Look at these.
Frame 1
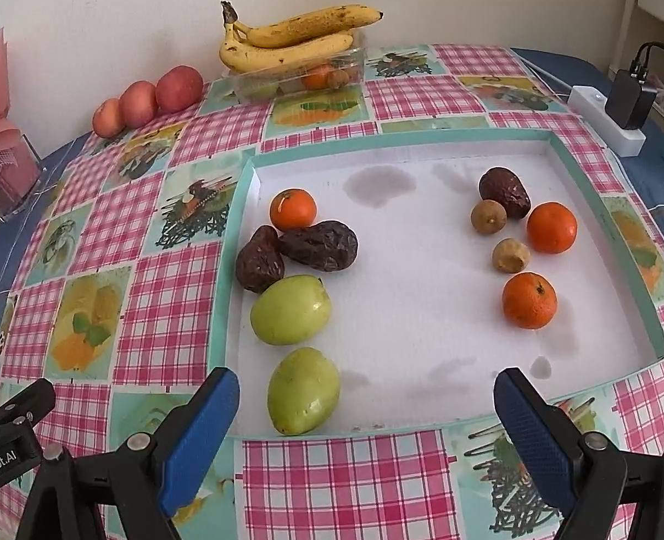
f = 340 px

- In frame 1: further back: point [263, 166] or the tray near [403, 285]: point [263, 166]
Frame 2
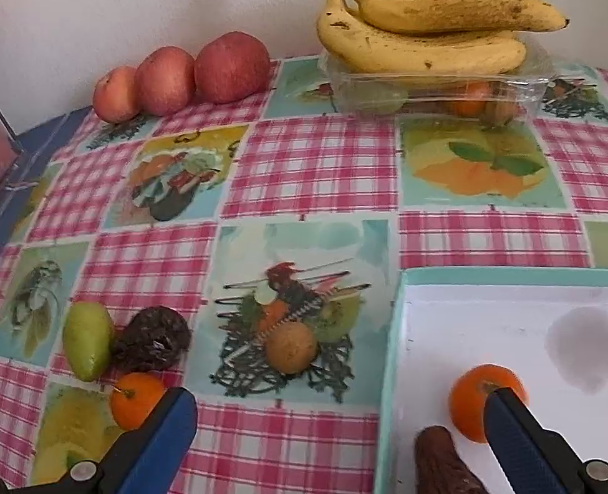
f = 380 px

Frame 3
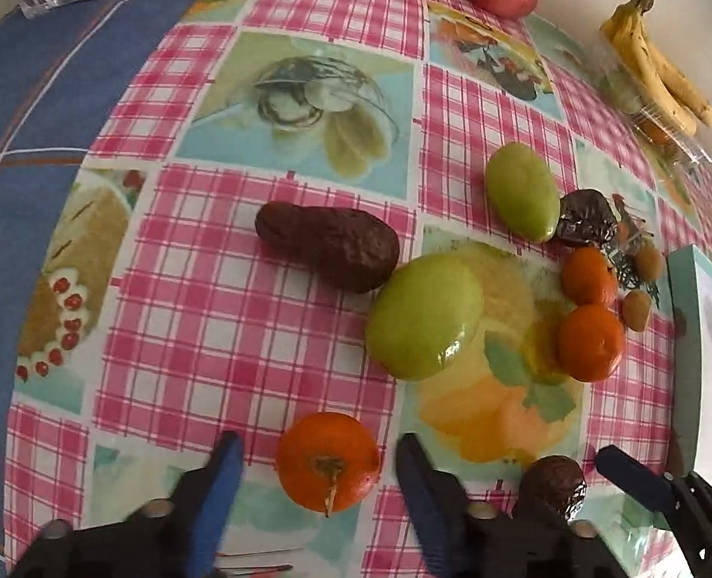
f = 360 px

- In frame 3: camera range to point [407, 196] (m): 0.174
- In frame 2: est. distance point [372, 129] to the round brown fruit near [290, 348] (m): 0.197
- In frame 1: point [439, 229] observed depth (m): 0.246
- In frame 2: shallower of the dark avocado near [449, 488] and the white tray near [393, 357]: dark avocado
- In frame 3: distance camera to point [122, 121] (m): 0.152
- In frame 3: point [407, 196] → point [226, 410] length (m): 0.128
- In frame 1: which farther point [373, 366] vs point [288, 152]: point [288, 152]
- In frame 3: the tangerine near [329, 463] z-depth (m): 0.103
